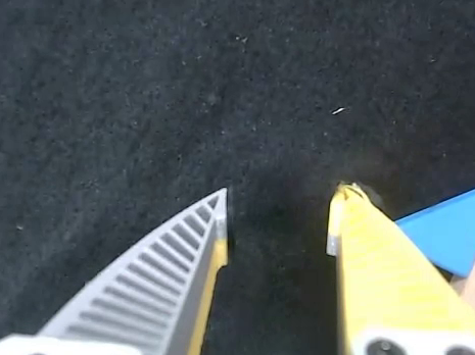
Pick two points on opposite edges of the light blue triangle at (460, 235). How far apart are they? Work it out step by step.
Real span ≈ 2.3 cm
Edge pixels: (446, 200), (472, 266)
Span in pixels = sqrt((472 - 446)^2 + (266 - 200)^2) = 71 px
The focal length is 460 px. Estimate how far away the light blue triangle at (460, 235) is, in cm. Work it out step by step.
Distance from the camera = focal length * real span / span in pixels = 460 * 2.3 / 71 = 14.9 cm
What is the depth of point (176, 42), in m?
0.153
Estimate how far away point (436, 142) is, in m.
0.161
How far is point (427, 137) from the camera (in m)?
0.161
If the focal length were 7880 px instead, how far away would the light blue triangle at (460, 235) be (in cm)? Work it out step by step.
Distance from the camera = focal length * real span / span in pixels = 7880 * 2.3 / 71 = 255.3 cm
